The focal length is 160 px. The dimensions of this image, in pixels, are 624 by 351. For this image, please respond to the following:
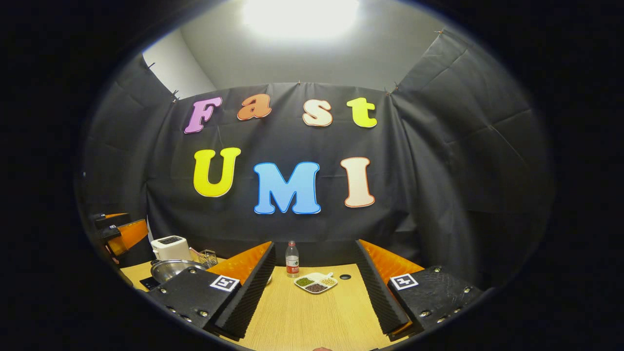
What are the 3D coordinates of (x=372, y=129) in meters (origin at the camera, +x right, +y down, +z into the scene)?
(0.380, -0.357, 0.897)

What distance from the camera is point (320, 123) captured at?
88.2 centimetres

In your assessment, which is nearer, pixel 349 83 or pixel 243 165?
pixel 243 165

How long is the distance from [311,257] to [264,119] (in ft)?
3.073

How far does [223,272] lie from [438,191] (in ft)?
2.809

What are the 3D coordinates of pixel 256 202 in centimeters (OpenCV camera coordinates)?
(-29.4, 13.5, 77.0)

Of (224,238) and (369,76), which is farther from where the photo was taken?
(369,76)

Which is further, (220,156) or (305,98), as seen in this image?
(305,98)

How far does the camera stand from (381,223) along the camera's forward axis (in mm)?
756

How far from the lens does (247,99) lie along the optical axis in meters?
0.893

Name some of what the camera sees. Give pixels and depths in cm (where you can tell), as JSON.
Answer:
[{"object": "pot", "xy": [177, 269]}, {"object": "wooden table", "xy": [302, 312]}, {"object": "cooktop", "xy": [148, 282]}, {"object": "wire basket", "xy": [208, 257]}, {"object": "divided dish", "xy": [316, 282], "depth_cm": 53.6}, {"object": "water bottle", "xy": [292, 259]}]

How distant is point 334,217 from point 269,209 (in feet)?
1.115

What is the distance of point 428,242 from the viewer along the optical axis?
0.594 m

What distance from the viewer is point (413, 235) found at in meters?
0.700

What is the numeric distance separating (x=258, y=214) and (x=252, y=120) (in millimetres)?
636

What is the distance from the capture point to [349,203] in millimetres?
793

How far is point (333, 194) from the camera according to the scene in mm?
804

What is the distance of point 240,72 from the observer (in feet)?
6.617
